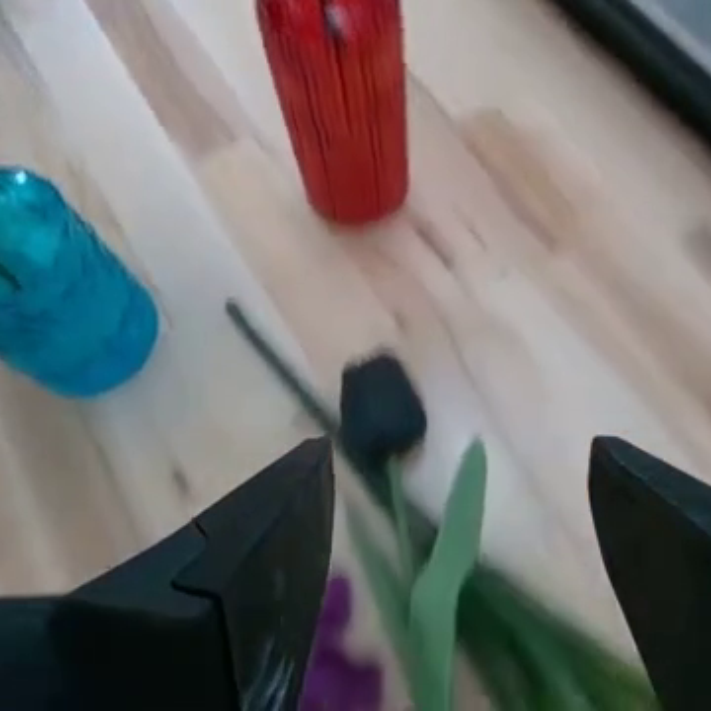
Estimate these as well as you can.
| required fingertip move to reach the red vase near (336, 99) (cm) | left 4, up 6 and forward 17 |
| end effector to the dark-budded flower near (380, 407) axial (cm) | 13 |
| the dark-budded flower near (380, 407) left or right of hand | left |
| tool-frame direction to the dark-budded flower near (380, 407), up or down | down |
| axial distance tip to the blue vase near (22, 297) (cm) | 11 |
